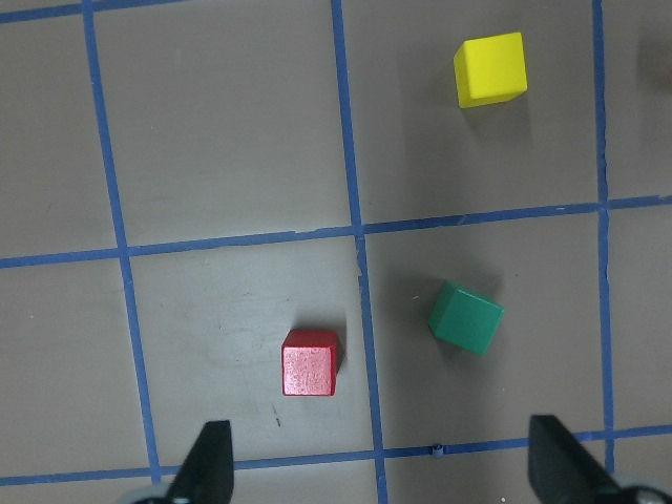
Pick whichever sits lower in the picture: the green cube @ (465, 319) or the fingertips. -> the fingertips
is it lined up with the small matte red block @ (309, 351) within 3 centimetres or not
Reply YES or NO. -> NO
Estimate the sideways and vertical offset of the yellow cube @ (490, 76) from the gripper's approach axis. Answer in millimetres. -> 116 millimetres right, then 180 millimetres up
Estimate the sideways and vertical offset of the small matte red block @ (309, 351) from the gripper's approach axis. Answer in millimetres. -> 42 millimetres left, then 65 millimetres down
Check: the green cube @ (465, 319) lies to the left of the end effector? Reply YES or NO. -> NO
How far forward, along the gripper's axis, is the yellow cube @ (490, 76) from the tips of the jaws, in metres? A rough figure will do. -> 0.28 metres
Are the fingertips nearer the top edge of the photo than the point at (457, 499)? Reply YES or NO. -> YES
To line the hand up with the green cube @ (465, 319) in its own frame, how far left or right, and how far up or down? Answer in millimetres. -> 100 millimetres right, then 34 millimetres down
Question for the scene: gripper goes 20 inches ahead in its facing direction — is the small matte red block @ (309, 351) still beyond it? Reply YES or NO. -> NO
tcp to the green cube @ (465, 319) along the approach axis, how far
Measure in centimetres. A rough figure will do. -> 28 centimetres
